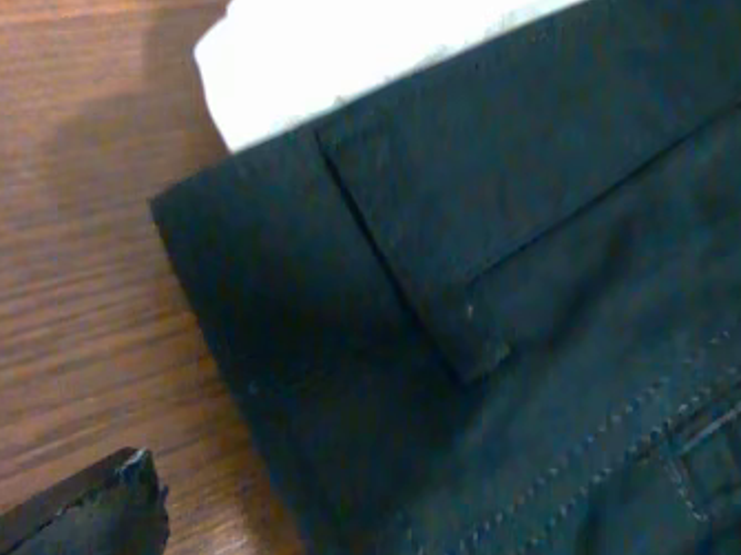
lens-to-black trousers at [651, 262] distance: 16.4 cm
side offset from the fingertips to the black trousers at [651, 262]: Right by 4.0 cm
